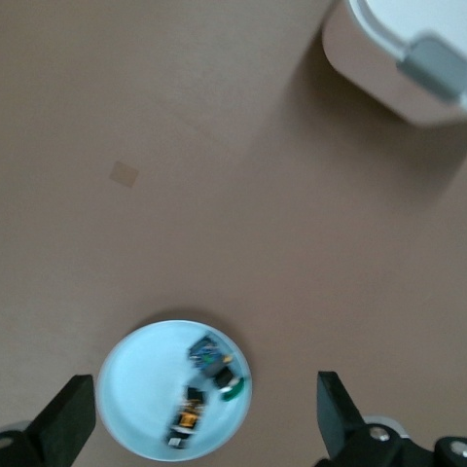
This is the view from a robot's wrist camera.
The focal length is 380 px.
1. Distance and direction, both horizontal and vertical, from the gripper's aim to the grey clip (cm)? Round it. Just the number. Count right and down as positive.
(+19, -20)
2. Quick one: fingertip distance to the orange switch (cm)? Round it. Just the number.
33
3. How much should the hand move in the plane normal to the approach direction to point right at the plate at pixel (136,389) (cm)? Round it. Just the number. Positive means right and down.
(-11, +16)
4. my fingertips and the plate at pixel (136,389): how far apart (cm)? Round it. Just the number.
35
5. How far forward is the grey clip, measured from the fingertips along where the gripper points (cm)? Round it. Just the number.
18
